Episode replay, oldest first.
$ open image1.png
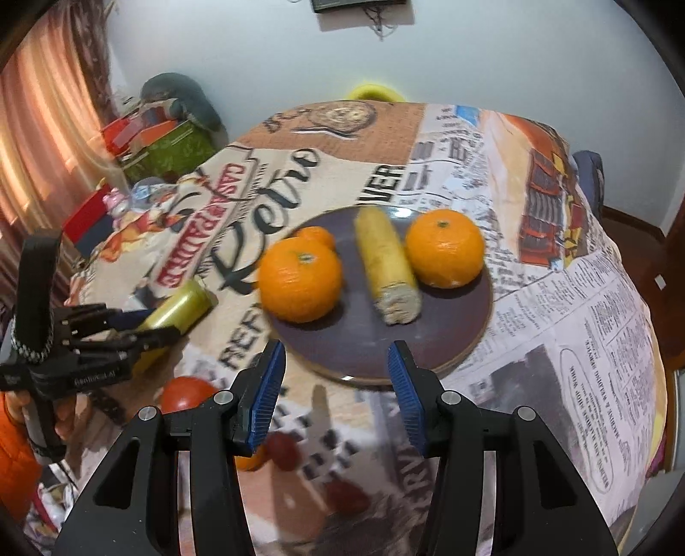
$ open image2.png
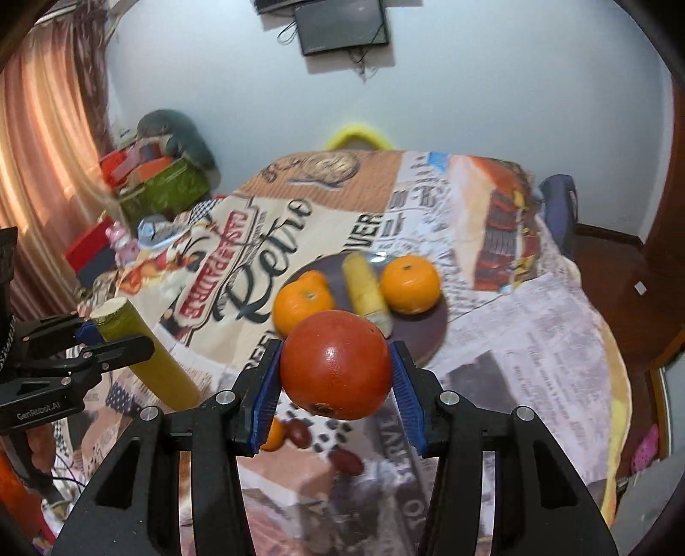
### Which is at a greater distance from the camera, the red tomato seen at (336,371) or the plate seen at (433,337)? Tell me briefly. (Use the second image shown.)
the plate

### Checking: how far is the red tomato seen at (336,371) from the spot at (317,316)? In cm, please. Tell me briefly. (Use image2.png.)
Just about 2.7 cm.

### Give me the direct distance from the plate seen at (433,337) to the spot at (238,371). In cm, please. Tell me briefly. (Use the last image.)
Around 20.6 cm.

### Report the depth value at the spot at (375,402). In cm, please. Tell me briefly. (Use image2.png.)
Maybe 9.5 cm.

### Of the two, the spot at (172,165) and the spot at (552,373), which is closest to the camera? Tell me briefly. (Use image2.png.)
The spot at (552,373) is closer.

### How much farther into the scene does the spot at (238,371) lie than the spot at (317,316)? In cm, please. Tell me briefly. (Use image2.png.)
It's 15.3 cm deeper.

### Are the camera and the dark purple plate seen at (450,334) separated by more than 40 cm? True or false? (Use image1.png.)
False

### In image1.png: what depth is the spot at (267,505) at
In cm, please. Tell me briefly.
Its depth is about 11.9 cm.

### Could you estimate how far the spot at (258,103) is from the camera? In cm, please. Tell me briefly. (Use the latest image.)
About 112.2 cm from the camera.

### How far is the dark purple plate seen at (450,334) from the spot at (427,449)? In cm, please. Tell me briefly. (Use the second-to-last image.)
Approximately 12.4 cm.

